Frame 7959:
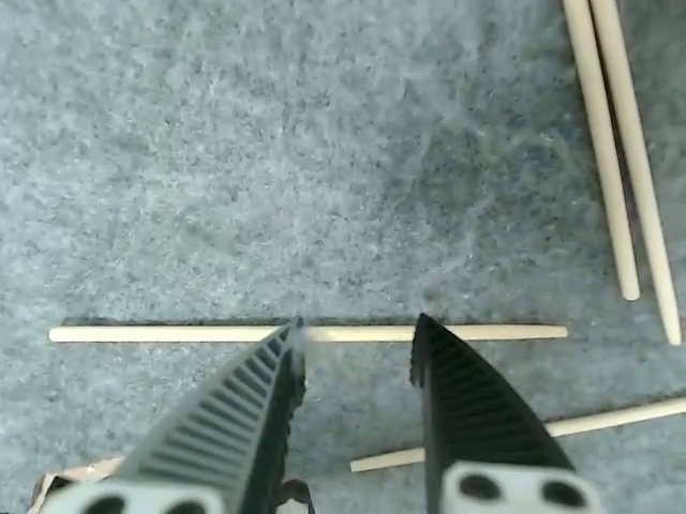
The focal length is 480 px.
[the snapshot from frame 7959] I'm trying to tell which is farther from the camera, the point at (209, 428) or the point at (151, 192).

the point at (151, 192)

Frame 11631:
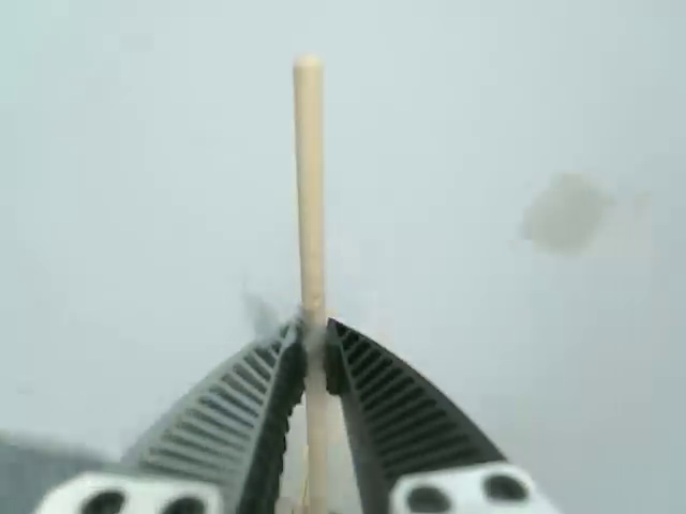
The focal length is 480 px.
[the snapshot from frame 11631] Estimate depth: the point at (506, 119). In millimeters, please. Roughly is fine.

373mm

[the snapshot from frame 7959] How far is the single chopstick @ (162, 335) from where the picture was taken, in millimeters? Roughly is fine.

185mm

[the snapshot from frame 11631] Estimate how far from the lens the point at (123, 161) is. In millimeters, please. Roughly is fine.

362mm

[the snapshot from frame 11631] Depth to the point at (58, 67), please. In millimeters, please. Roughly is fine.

335mm

